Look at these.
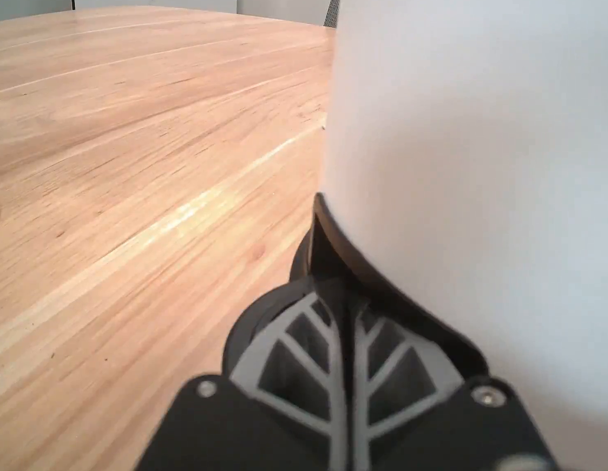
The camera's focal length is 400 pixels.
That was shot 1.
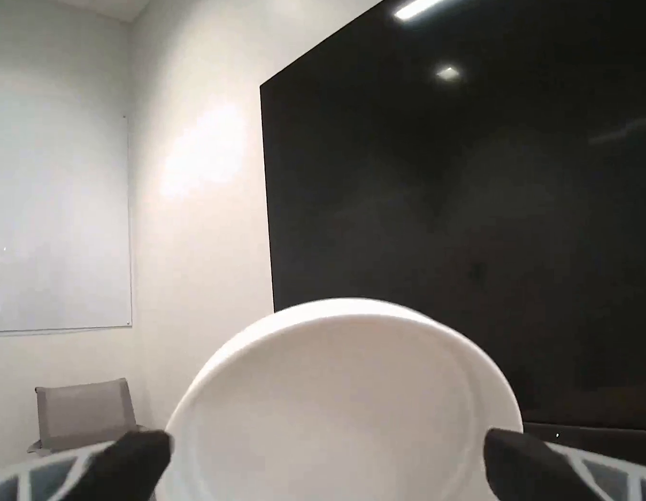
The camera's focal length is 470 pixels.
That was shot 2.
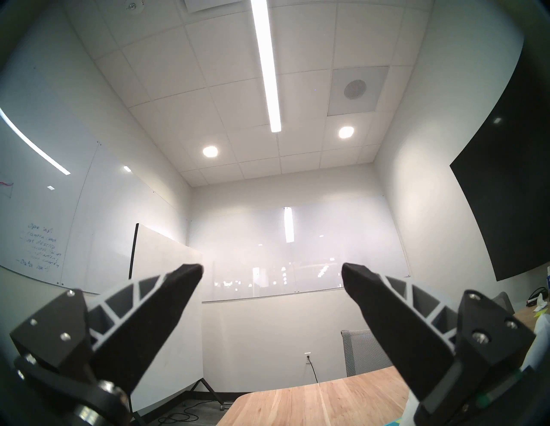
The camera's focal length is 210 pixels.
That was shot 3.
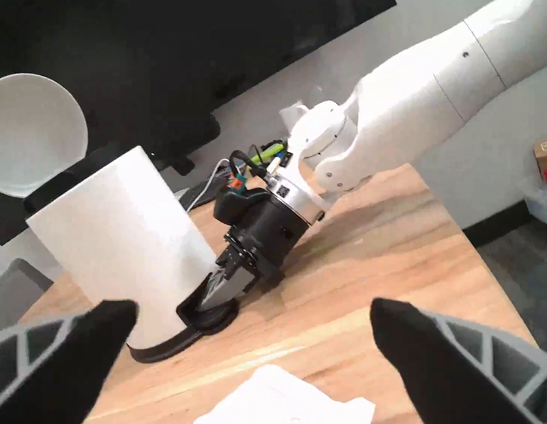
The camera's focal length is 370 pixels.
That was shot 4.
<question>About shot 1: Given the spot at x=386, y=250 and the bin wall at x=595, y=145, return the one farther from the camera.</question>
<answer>The spot at x=386, y=250.</answer>
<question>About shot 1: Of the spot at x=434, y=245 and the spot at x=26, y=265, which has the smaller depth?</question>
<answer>The spot at x=434, y=245.</answer>
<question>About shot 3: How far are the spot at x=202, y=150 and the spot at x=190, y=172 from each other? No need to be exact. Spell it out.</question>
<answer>Twenty-two inches.</answer>
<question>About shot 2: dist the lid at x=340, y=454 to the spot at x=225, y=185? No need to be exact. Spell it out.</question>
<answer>Sixty-eight inches.</answer>
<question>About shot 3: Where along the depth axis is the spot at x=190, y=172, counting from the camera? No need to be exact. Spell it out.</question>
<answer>One hundred twenty-three inches.</answer>
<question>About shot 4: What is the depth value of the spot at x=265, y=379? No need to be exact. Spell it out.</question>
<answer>Eleven inches.</answer>
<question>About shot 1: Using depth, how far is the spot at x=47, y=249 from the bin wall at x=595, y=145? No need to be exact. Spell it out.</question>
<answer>Seven inches.</answer>
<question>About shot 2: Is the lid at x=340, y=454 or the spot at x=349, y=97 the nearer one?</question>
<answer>The lid at x=340, y=454.</answer>
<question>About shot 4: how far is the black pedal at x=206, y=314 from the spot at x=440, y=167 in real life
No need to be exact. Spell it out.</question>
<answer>Forty-four inches.</answer>
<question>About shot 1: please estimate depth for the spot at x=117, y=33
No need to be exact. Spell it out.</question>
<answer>Twenty-two inches.</answer>
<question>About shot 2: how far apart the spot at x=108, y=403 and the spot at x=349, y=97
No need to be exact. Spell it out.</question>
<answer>Seventy-six inches.</answer>
